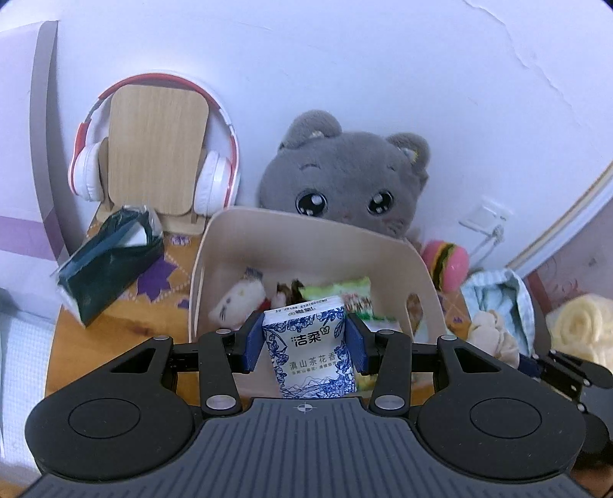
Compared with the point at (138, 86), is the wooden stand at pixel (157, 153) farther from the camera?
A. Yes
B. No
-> A
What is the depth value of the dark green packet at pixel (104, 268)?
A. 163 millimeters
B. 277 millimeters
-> B
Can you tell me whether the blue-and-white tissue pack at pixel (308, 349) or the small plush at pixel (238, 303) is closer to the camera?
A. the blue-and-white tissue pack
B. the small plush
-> A
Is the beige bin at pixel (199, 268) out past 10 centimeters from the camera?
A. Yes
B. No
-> A
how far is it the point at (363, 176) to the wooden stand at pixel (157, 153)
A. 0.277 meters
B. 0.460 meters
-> A
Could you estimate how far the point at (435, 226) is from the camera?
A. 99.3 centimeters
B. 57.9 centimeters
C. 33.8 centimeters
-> B
